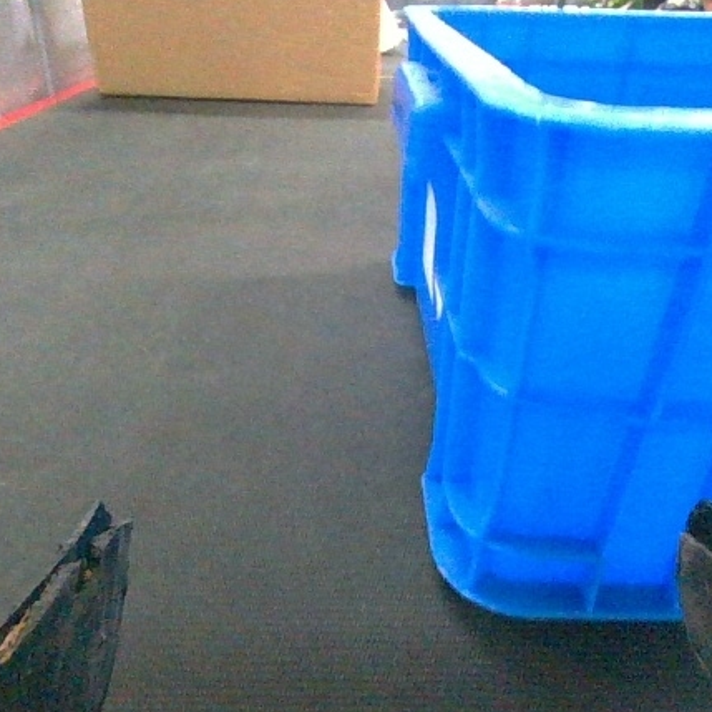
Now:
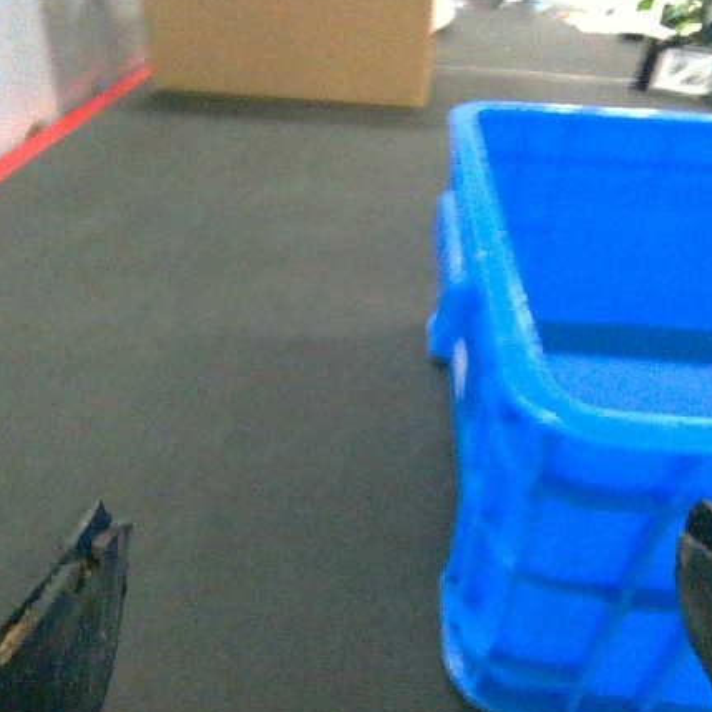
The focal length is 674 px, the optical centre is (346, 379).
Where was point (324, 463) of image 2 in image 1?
[282, 384]
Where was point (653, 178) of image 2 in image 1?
[619, 82]
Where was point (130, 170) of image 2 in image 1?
[70, 152]
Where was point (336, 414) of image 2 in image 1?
[294, 340]
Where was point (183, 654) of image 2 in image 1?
hidden
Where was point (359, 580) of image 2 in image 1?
[327, 490]
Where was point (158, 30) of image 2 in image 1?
[100, 30]
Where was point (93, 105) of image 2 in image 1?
[34, 107]
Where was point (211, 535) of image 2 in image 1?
[151, 455]
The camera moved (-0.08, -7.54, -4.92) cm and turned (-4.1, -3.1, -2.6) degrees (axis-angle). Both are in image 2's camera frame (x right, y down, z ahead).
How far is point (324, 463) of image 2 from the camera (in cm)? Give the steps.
In image 1: (282, 384)
Lens distortion: small
With the camera's turn undone = (282, 384) rotated by (4.1, 3.1, 2.6) degrees = (319, 334)
Parallax in y = 334 − 463 = -129 px
Pixels from centre = 334 − 379 = -45 px
Depth = (focal length × move down − pixels from centre × move ahead) ÷ parallax = (674 × (-7.54) − (-45) × (-4.92)) ÷ (-129) = (-5081.96 − 221.4) ÷ (-129) = -5303.36 ÷ (-129) = 41.1 cm
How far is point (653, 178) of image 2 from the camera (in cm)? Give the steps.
In image 1: (619, 82)
Lens distortion: small
With the camera's turn undone = (619, 82) rotated by (4.1, 3.1, 2.6) degrees = (688, 29)
Parallax in y = 29 − 178 = -149 px
Pixels from centre = 29 − 379 = -350 px
Depth = (focal length × move down − pixels from centre × move ahead) ÷ parallax = (674 × (-7.54) − (-350) × (-4.92)) ÷ (-149) = (-5081.96 − 1722) ÷ (-149) = -6803.96 ÷ (-149) = 45.7 cm
